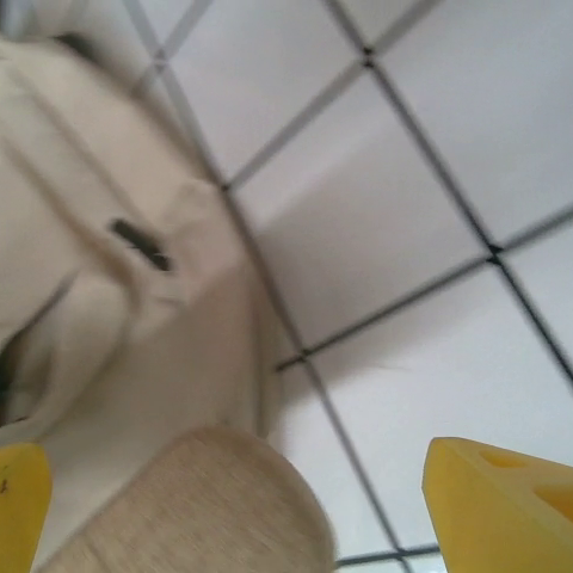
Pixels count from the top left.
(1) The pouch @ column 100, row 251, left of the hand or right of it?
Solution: Left
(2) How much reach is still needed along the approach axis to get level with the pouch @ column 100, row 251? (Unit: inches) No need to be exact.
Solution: 8 in
